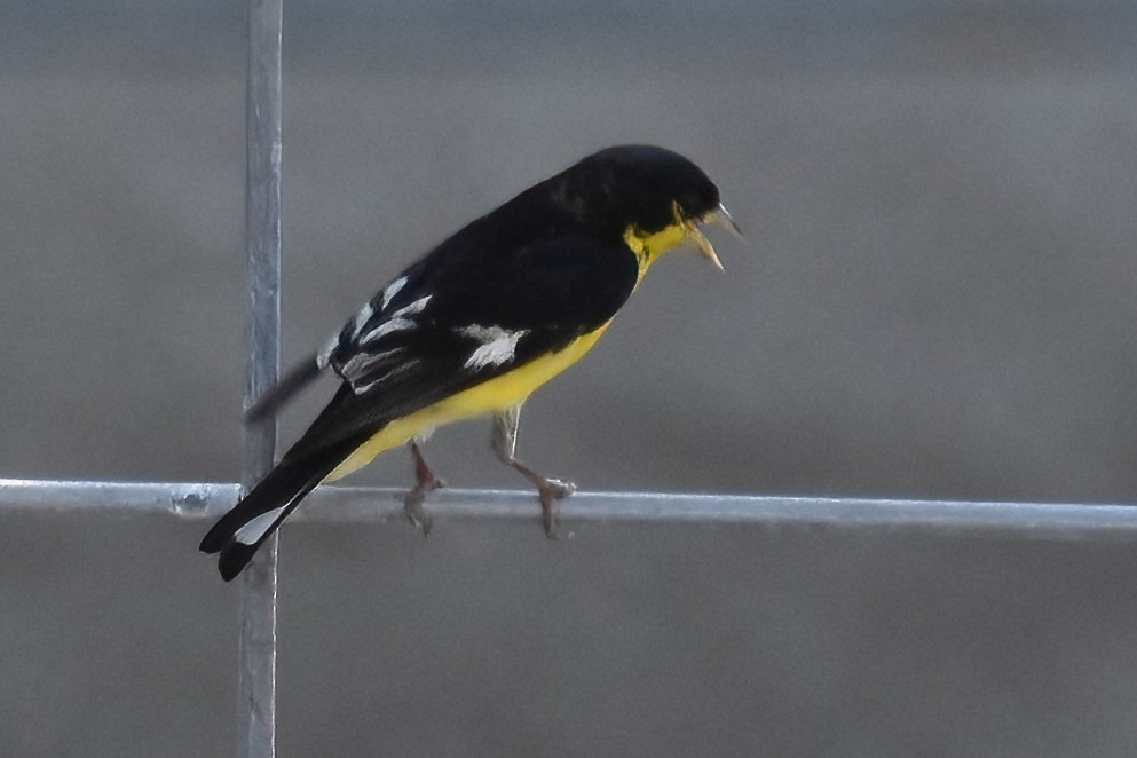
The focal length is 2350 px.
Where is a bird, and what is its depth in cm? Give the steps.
Location: (480, 332)
Endpoints: (200, 547), (691, 163)
Span in pixels = sqrt((691 - 200)^2 + (547 - 163)^2) = 623 px
True span ≈ 10.3 cm
Depth = focal length * true span / span in pixels = 2350 * 10.3 / 623 = 38.9 cm
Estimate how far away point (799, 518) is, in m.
0.304
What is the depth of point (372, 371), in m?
0.369
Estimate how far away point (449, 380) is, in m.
0.374
